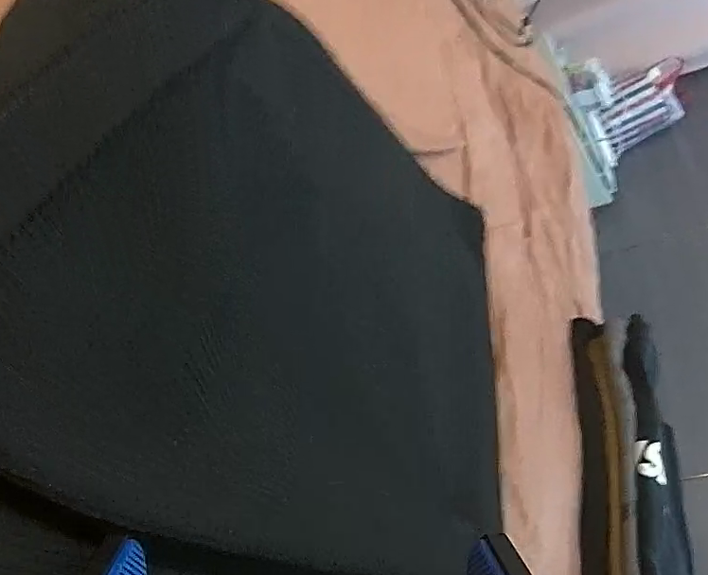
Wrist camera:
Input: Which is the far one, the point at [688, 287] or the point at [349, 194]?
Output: the point at [688, 287]
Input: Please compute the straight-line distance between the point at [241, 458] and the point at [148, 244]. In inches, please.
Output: 2.5 inches
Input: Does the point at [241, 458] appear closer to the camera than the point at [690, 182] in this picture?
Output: yes
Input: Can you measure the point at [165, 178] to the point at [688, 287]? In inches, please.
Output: 61.2 inches
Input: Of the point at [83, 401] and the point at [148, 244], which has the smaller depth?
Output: the point at [83, 401]
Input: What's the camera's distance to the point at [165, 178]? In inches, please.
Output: 6.3 inches
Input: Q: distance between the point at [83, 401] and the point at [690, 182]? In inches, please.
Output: 69.8 inches
